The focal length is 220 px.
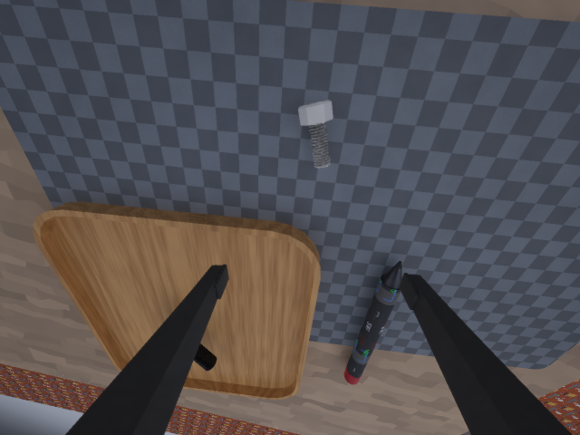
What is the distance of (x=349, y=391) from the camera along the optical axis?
0.224 meters

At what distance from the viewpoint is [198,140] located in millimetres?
109

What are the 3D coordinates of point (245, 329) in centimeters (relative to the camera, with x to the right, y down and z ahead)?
(-3.7, 9.3, 17.9)

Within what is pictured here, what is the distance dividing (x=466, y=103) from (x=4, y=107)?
0.222 meters

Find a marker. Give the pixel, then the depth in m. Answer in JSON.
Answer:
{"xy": [374, 323], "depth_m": 0.147}

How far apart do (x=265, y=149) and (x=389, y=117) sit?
59 mm

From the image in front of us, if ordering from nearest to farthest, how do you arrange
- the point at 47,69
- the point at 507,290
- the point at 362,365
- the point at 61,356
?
the point at 47,69 < the point at 507,290 < the point at 362,365 < the point at 61,356

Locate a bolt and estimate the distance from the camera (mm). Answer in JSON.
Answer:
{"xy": [317, 129], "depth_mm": 94}

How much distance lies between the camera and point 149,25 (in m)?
0.088

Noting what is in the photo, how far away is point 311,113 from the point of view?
0.289ft

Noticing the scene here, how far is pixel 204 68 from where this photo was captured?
3.70 inches

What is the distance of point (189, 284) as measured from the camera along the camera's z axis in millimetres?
157

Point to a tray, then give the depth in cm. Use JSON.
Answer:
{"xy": [167, 265], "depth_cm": 15.0}

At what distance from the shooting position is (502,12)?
0.260ft

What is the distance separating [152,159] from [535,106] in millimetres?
181

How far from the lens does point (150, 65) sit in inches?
3.75

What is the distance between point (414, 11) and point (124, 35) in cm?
11.6

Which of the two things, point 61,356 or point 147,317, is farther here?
point 61,356

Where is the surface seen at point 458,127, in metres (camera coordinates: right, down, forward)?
(0.076, -0.041, 0.097)

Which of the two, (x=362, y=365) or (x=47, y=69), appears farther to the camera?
(x=362, y=365)
